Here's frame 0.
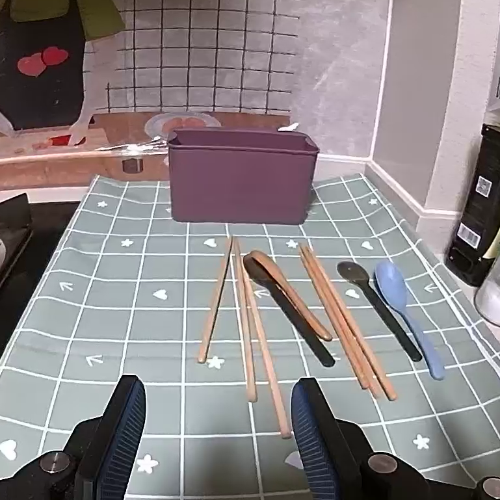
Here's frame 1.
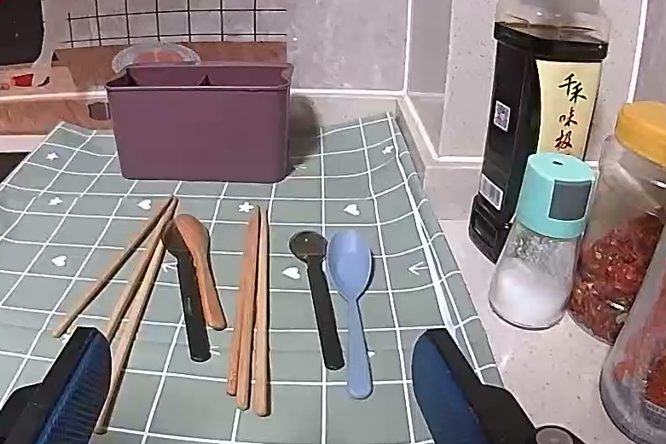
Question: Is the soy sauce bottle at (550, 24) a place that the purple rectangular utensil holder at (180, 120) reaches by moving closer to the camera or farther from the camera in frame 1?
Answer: closer

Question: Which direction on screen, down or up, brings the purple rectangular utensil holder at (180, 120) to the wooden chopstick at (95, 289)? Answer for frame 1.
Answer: down

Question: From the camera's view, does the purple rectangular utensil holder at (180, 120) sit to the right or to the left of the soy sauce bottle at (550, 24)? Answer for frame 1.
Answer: left

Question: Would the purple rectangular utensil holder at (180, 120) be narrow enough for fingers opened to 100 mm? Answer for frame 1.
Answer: no

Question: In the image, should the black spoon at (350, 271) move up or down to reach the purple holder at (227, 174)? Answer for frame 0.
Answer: up

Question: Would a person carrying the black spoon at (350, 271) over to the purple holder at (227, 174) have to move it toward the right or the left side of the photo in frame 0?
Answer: left

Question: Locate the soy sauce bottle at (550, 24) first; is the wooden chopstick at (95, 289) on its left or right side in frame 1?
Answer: left

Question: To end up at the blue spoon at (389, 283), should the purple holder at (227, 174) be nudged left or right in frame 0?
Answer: right

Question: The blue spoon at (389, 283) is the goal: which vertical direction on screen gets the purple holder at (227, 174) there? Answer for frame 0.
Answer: down

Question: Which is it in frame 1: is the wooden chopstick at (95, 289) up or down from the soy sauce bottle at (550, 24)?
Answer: down

